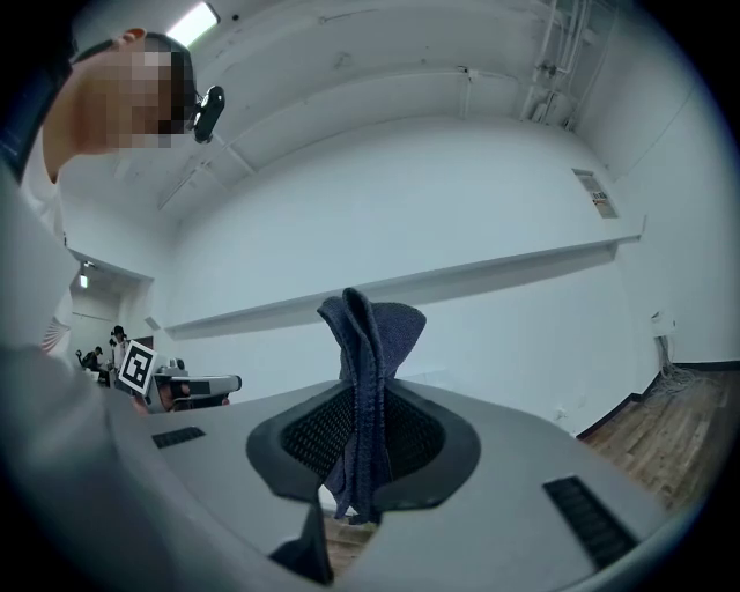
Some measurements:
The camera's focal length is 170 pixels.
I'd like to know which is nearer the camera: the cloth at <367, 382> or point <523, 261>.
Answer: Between the cloth at <367, 382> and point <523, 261>, the one closer to the camera is the cloth at <367, 382>.
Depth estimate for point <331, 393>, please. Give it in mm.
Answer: The estimated depth of point <331, 393> from the camera is 87 millimeters.
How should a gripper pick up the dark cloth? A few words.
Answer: Pinch its upper folds and lift gently.
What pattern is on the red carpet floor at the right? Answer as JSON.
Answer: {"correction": "The floor at the right is not red carpet; it is brown with a wood-plank look."}
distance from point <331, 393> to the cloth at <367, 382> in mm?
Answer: The 3D distance between point <331, 393> and the cloth at <367, 382> comes to 21 millimeters.
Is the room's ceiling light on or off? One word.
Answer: On
